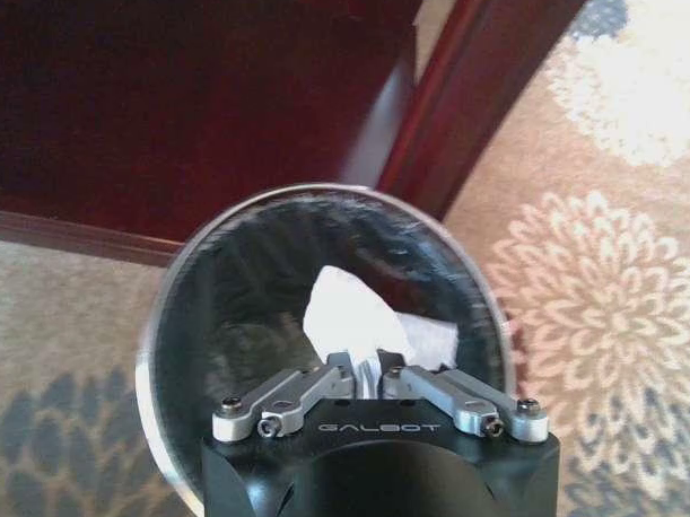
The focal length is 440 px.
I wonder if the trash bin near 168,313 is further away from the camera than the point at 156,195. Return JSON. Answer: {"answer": false}
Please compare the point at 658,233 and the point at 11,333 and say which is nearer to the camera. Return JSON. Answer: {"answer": "point at 11,333"}
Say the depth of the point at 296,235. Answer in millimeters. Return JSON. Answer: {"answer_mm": 347}
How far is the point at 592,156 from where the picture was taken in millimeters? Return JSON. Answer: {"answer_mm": 802}
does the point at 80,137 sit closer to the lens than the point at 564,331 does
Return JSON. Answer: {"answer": true}
